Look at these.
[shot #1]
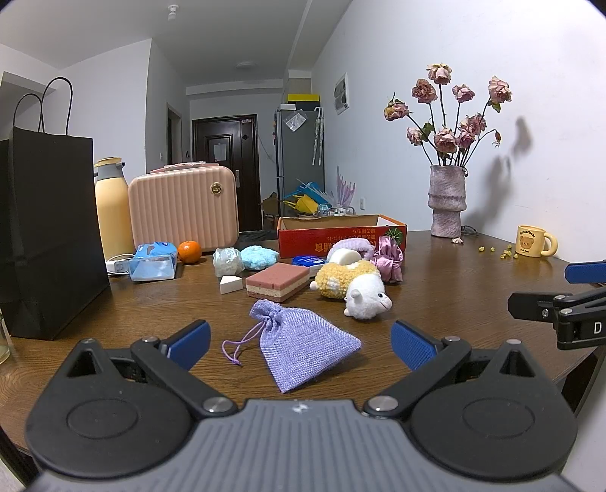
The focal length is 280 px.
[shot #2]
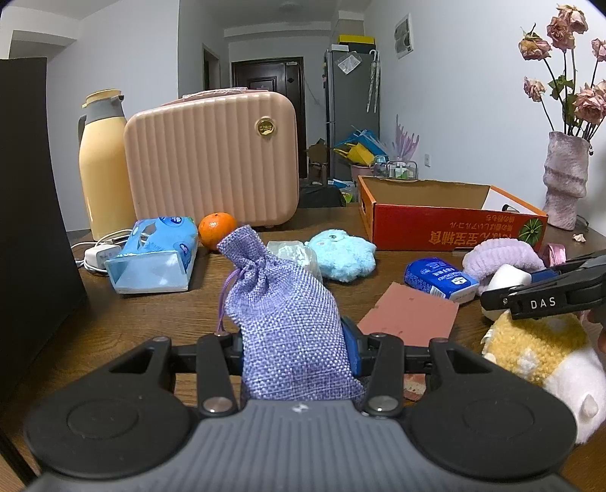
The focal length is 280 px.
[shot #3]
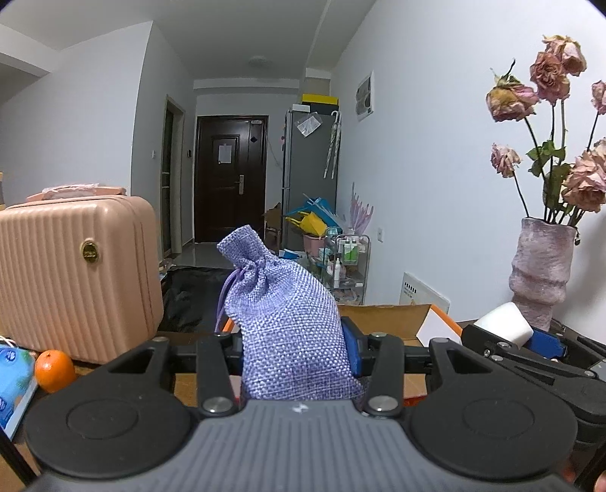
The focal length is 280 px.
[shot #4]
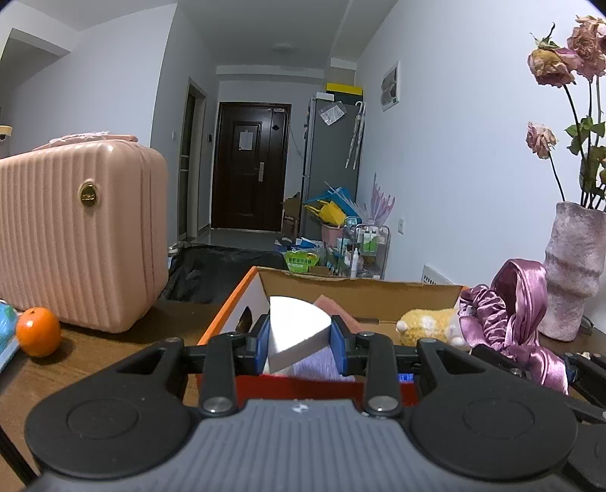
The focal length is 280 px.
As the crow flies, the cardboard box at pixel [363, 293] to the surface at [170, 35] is 9.7 feet.
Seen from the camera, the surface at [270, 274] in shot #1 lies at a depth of 1.6 feet.
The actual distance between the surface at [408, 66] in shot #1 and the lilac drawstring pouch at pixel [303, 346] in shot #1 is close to 5.2 feet.
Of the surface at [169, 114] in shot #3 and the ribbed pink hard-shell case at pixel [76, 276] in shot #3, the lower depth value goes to the ribbed pink hard-shell case at pixel [76, 276] in shot #3.
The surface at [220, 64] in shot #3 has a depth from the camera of 10.4 feet.
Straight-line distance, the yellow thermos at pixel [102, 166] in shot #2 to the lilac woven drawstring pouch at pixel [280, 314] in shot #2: 1.7 feet.
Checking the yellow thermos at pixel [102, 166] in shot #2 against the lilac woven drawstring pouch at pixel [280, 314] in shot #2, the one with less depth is the lilac woven drawstring pouch.
